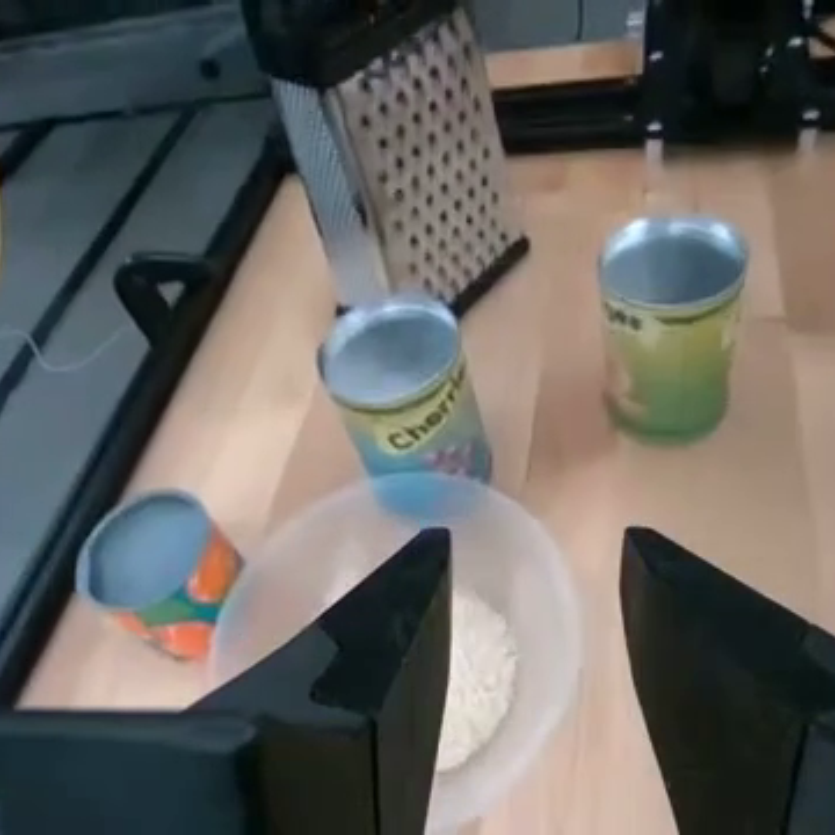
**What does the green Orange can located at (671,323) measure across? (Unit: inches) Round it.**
About 2 inches.

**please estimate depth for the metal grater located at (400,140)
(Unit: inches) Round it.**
About 16 inches.

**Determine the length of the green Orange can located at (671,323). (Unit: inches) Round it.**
About 4 inches.

